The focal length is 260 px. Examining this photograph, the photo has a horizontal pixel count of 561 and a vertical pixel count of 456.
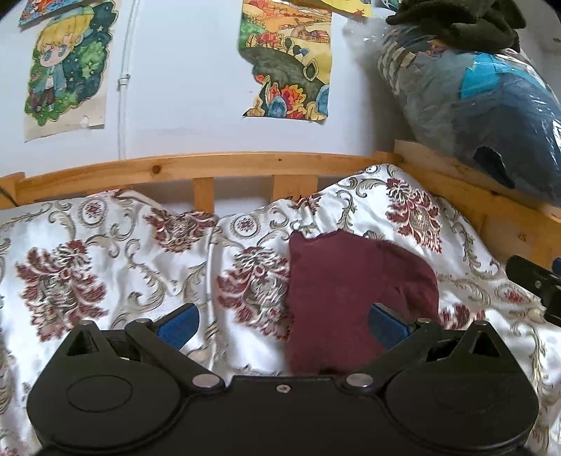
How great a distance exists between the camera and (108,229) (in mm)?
427

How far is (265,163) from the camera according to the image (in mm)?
600

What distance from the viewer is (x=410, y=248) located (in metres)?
0.47

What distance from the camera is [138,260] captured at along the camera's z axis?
433mm

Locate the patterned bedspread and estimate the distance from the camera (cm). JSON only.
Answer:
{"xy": [105, 252], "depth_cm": 39.6}

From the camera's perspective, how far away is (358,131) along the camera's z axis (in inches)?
28.37

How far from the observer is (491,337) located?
6.8 cm

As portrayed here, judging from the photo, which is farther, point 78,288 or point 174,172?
point 174,172

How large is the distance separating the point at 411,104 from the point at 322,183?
0.32 meters

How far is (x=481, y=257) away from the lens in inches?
16.96

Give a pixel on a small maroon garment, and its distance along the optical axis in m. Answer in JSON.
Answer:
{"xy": [350, 291], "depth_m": 0.349}

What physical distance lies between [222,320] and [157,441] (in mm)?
321

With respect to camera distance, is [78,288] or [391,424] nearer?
[391,424]

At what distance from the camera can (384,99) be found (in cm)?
70.1

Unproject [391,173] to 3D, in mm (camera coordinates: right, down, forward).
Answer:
(262, -167, 581)

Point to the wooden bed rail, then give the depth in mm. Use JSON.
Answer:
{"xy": [196, 166], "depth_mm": 545}

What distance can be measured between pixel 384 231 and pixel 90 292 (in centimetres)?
53.7

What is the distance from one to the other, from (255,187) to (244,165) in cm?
7.1

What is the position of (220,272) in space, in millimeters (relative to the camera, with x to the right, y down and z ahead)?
(-100, 48, 420)

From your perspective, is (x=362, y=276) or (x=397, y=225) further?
(x=397, y=225)
